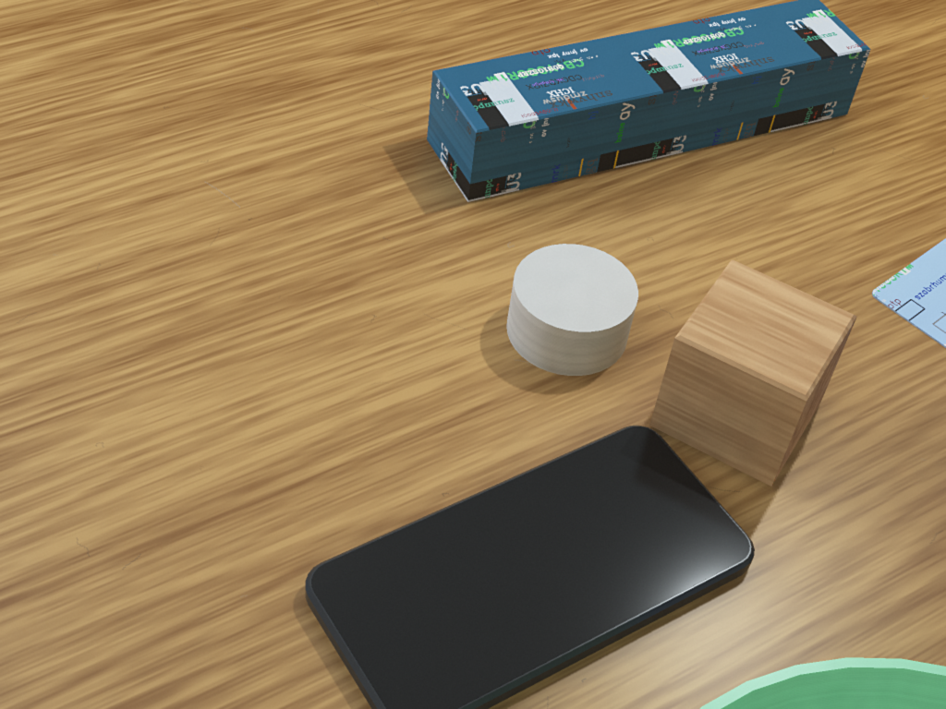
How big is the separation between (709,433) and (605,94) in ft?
0.556

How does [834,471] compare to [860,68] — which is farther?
[860,68]

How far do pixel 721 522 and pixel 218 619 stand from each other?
17.4cm

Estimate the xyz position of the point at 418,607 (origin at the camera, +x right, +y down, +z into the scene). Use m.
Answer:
(-0.018, 0.082, 0.442)

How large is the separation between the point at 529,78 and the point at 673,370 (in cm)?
16.9

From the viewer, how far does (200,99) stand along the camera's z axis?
0.625 metres

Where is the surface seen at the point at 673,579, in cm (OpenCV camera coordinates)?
(6.7, 7.5, 45.9)

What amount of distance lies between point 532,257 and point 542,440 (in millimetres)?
77

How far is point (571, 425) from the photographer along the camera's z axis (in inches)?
20.16

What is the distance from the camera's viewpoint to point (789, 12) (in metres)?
0.648

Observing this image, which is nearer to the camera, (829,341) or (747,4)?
(829,341)

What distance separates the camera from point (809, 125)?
25.76 inches

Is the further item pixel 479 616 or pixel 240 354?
pixel 240 354

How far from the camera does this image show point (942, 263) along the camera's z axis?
59.3cm

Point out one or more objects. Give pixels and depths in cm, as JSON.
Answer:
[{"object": "phone", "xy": [527, 575], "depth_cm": 45.5}, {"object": "cube", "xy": [750, 370], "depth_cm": 47.1}]

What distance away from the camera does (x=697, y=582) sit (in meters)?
0.459

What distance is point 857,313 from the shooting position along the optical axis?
1.863 ft

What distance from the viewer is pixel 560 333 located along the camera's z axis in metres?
0.513
